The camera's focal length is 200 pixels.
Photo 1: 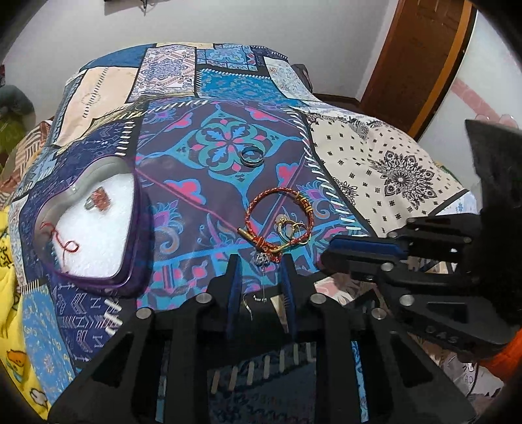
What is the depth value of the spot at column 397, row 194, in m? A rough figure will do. 0.19
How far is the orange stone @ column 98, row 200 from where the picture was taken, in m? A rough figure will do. 0.10
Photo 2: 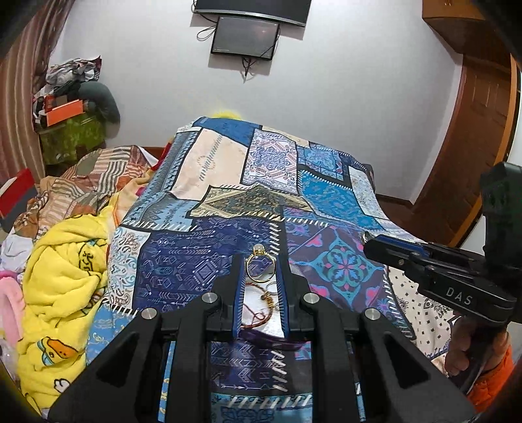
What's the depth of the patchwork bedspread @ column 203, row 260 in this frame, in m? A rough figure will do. 0.25
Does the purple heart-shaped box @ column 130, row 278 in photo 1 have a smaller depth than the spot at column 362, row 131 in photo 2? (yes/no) Yes
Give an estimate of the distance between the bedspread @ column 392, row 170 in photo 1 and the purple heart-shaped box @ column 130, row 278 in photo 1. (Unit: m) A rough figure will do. 0.30
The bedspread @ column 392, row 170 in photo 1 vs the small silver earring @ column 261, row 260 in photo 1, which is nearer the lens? small silver earring
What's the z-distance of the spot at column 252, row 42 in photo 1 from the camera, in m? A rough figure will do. 1.04
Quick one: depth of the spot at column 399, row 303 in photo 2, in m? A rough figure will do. 0.25
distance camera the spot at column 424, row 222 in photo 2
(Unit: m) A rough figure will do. 1.58
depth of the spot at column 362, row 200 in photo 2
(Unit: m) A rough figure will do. 0.65
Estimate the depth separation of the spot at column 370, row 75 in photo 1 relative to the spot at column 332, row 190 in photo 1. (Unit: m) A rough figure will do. 1.30
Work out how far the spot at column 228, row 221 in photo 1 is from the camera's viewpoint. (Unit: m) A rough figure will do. 0.15
